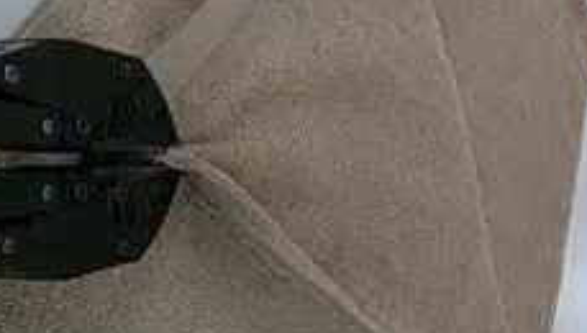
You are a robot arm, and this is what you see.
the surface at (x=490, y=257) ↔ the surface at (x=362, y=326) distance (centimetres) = 10.4
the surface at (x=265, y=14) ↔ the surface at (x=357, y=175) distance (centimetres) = 8.5
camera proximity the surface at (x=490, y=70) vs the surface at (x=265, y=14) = surface at (x=265, y=14)
